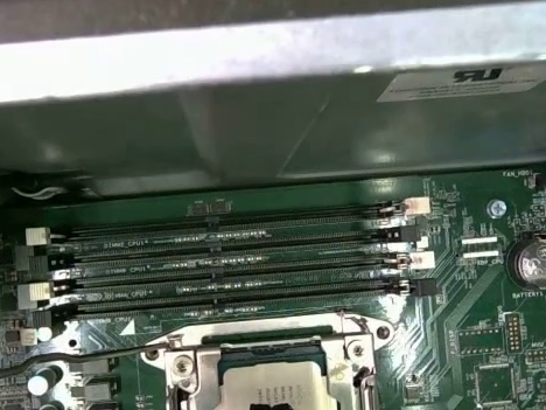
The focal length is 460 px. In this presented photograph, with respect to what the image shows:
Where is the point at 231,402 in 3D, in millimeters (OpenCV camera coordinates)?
(-16, 77, 174)

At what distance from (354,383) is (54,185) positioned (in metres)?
0.137

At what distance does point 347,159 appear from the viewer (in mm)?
160

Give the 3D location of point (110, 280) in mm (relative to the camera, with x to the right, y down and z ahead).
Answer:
(-66, 31, 180)

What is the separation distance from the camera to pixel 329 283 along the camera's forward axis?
0.617 ft

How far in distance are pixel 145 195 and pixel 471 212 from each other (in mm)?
136

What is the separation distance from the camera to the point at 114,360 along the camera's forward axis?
0.178 m

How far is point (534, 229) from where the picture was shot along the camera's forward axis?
0.200 m

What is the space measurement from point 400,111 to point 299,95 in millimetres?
28

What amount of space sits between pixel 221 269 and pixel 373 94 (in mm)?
113

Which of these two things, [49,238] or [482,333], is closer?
[49,238]

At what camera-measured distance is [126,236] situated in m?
0.183

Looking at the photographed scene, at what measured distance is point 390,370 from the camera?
189mm

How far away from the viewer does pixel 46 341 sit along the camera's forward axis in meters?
0.170

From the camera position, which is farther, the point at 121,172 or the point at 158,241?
the point at 158,241

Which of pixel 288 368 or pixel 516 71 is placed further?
pixel 288 368

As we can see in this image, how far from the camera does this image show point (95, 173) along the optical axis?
0.157 meters

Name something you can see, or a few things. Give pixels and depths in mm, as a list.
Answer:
- cpu (274, 387): 176 mm
- motherboard (471, 338): 193 mm
